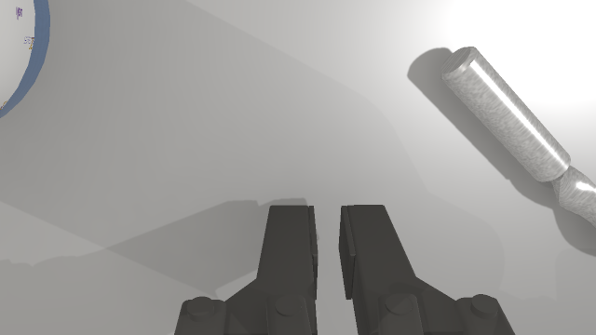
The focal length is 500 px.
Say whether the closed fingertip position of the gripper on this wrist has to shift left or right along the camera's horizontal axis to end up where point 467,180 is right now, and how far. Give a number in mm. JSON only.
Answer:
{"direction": "right", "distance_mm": 41}

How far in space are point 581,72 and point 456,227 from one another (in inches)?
2.28

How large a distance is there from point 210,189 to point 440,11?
0.07 m

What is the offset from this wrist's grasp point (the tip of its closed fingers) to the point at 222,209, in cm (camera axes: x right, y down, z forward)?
(-2.6, -0.4, 0.3)

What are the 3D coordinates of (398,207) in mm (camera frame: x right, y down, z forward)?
(28, 11, 139)

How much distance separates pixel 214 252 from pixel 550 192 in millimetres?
102

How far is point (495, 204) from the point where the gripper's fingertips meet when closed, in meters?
0.06

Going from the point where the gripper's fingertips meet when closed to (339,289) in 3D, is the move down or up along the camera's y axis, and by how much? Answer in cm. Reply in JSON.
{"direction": "down", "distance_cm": 2.0}

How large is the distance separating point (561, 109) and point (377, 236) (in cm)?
7.8

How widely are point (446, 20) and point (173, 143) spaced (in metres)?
0.08

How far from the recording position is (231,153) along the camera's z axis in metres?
0.12

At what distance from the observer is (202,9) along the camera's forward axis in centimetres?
11.3

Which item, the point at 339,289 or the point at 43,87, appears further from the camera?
the point at 339,289

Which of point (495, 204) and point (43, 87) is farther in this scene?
point (495, 204)

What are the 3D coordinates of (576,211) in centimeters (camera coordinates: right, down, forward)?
(8.4, 1.3, 15.0)

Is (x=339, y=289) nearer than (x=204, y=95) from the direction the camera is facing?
No

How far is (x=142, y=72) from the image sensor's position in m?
0.11

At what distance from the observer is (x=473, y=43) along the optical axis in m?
0.13

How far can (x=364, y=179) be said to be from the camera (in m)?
0.13

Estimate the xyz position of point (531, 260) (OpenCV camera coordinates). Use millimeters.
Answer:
(73, 29, 156)

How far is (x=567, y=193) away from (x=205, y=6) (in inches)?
4.39

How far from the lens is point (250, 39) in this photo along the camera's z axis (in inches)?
4.62

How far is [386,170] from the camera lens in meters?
0.14

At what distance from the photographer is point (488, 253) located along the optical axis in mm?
151

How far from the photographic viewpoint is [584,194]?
0.476ft
